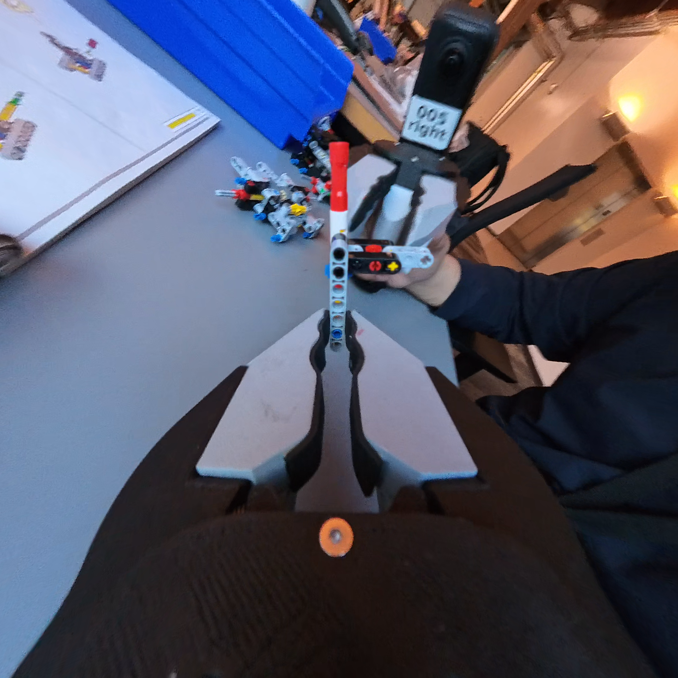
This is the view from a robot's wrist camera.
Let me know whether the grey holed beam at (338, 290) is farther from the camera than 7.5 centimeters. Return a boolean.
True
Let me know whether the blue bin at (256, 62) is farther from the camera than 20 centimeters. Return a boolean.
True
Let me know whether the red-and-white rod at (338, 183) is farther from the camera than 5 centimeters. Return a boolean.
True
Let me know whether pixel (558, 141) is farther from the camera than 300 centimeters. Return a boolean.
True
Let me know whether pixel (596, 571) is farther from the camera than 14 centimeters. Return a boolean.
True
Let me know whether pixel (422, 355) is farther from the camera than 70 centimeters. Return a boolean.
False
